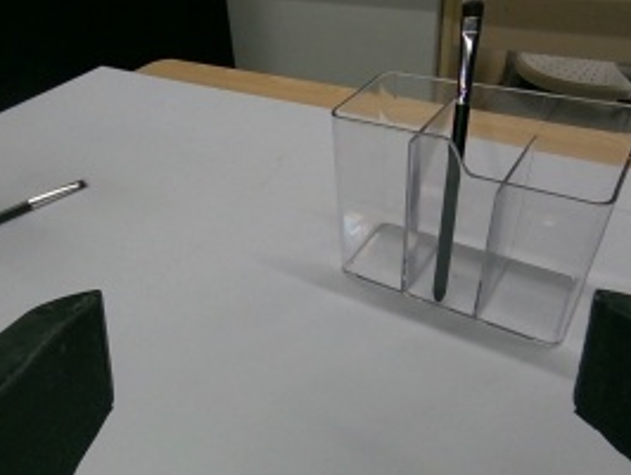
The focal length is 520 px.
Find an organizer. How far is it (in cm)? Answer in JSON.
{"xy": [549, 148], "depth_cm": 25.6}
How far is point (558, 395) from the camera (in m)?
0.234
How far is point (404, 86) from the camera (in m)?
0.277
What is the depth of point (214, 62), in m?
1.618
